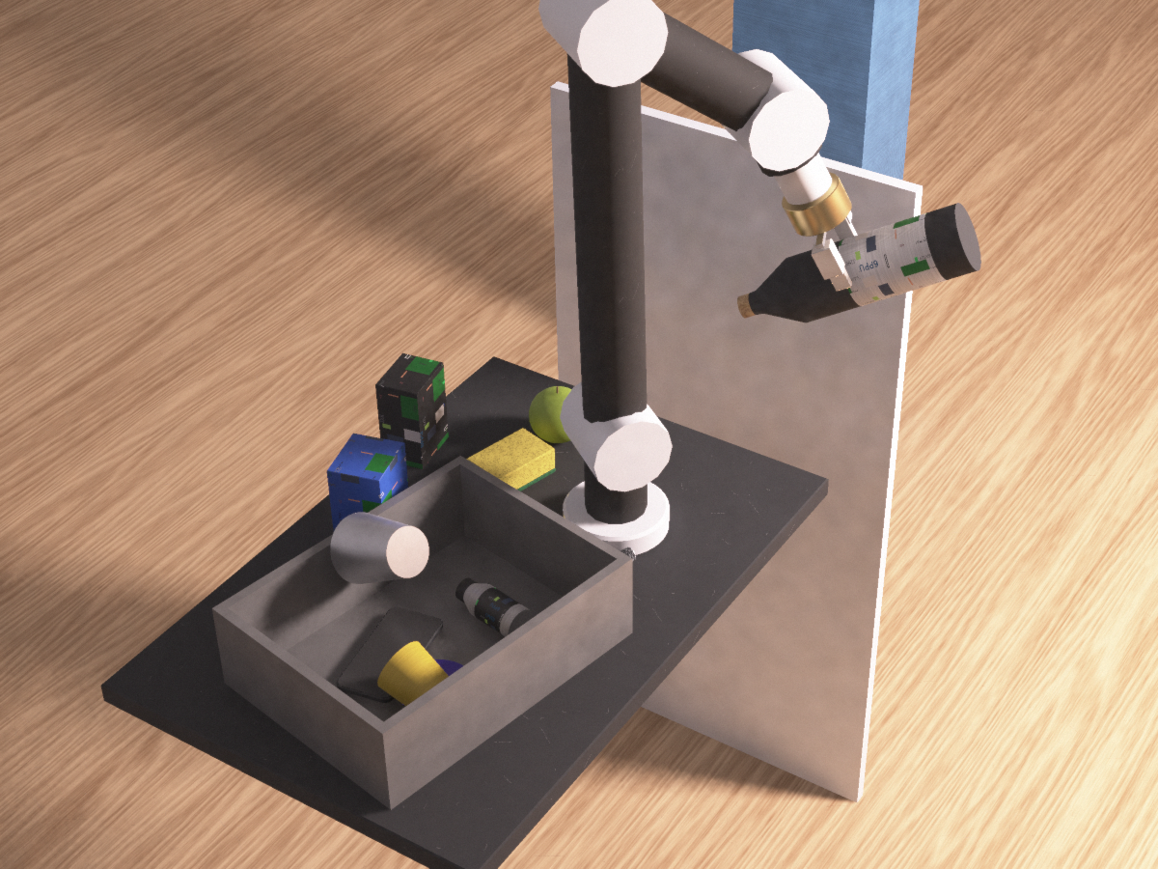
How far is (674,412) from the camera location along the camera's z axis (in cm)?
307.8

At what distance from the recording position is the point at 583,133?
88.86 inches

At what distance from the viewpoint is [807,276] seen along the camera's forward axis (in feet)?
8.306

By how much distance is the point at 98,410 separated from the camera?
13.878ft

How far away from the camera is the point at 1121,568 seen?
377.1cm

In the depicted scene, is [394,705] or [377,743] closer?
[377,743]

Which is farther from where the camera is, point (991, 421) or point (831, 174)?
point (991, 421)

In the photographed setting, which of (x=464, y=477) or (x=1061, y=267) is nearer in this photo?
(x=464, y=477)

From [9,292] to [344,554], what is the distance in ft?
8.091

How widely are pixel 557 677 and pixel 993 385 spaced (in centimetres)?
210.5

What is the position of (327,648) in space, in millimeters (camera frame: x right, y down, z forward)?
(-308, 262, 2458)

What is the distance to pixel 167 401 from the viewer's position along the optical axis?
4.254 m

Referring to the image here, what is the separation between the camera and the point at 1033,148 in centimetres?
507.4

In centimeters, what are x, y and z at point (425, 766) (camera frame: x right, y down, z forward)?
(-17.4, 37.4, 226.2)

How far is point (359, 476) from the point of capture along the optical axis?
248.2cm

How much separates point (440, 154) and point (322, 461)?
129.0 cm

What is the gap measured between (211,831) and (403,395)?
3.265 ft
